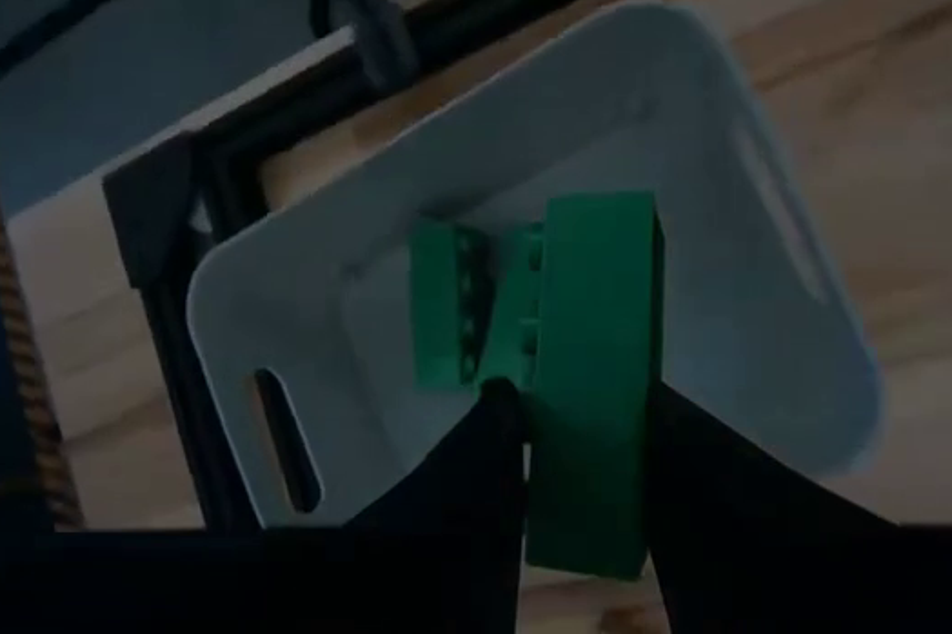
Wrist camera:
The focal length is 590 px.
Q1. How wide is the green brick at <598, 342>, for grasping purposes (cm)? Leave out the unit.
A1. 1.9

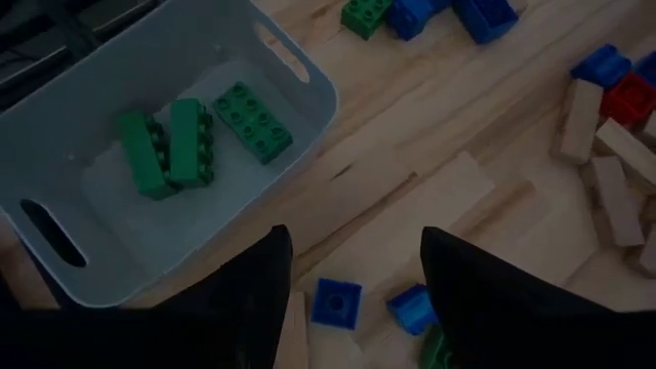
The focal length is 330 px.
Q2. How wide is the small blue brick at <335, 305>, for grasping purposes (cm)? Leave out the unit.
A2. 3.3

